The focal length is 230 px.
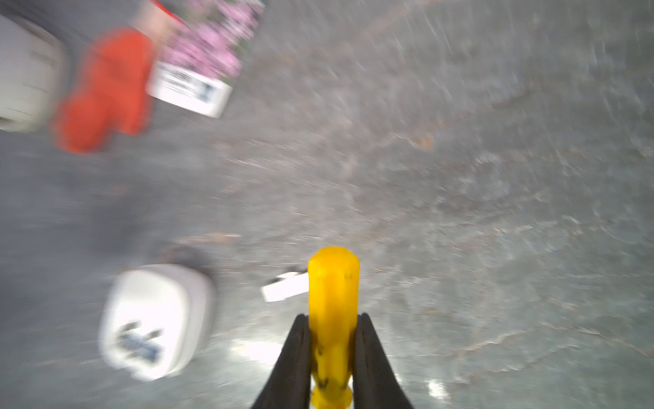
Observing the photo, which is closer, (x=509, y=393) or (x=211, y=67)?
(x=509, y=393)

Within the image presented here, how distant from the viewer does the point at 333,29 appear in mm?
272

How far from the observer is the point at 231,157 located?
0.915ft

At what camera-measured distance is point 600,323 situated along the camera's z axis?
184mm

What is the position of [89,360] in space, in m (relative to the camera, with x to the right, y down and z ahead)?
(-0.300, 0.189, 0.287)

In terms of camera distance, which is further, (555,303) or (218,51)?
(218,51)

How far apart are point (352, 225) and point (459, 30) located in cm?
22.1

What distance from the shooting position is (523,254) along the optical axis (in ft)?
0.66

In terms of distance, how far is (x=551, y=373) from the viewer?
0.611 feet

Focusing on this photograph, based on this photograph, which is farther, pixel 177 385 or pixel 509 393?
pixel 177 385

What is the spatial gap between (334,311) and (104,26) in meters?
0.54

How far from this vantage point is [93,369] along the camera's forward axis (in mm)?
284

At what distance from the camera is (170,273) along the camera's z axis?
0.24 meters

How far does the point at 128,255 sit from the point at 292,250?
0.22 meters

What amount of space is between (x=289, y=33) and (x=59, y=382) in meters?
0.50

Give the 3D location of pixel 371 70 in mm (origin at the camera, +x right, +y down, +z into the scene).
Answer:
(48, -133, 254)

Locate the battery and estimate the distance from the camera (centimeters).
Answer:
(138, 344), 22.9 centimeters

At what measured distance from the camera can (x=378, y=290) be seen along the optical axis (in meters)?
0.22
